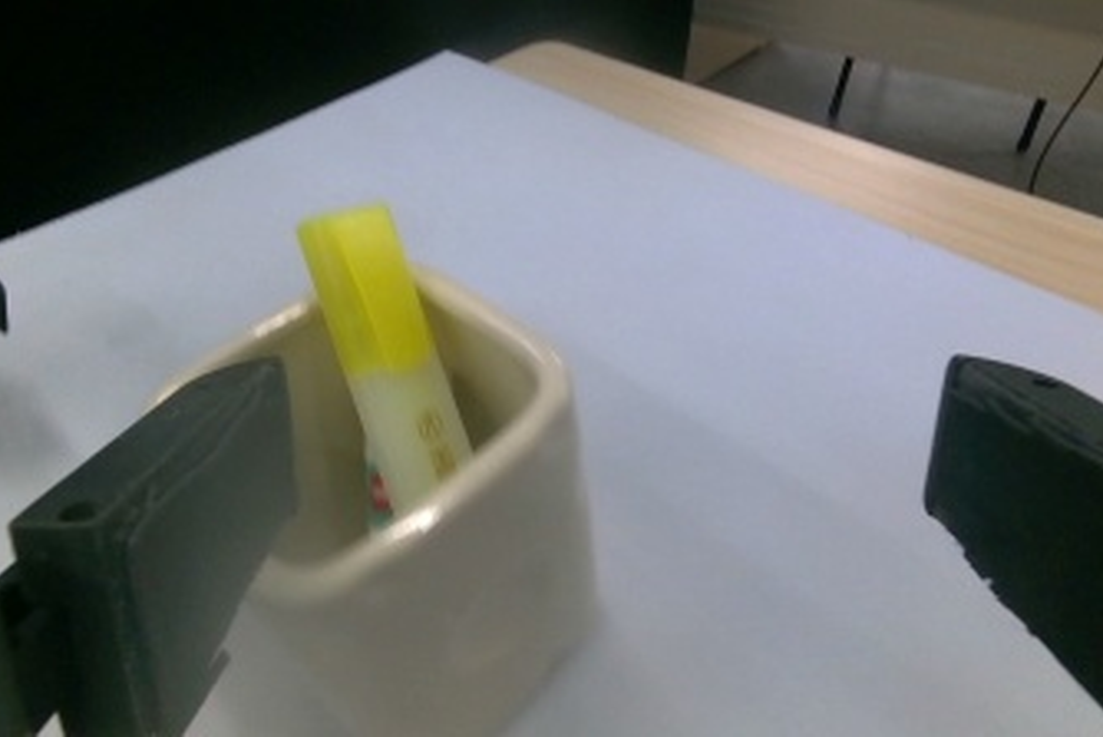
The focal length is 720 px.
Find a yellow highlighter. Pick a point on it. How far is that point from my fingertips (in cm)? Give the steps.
Where the fingertips would meet: pixel (603, 381), depth ~ 11.2 cm
Yellow highlighter: pixel (361, 272), depth ~ 17.1 cm
Forward = object depth - fingertip depth = 17.1 - 11.2 = 5.9 cm
Right of the fingertips ~ -5.3 cm
Down from the fingertips ~ -2.2 cm
Straight-line distance = sqrt(forward**2 + right**2 + down**2) = sqrt(5.9**2 + (-5.3)**2 + (-2.2)**2) = 8.2 cm
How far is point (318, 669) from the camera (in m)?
0.14
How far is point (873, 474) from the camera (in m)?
0.25
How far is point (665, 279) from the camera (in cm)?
34.3
